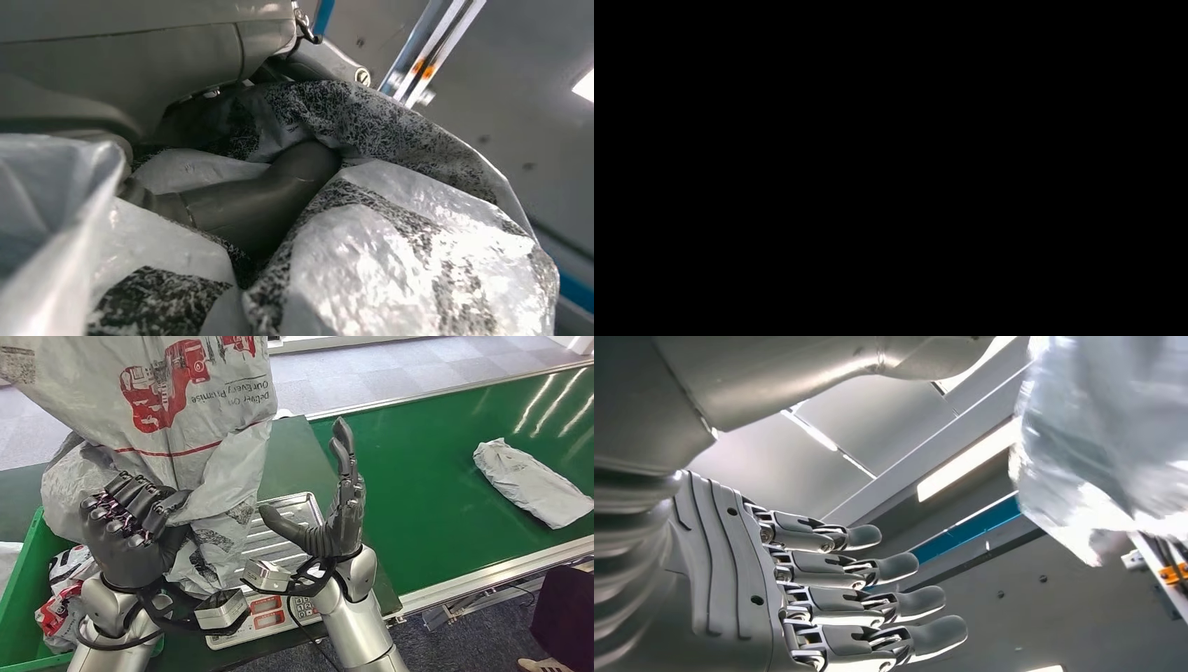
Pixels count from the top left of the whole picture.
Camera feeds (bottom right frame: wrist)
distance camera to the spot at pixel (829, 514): 251 cm.
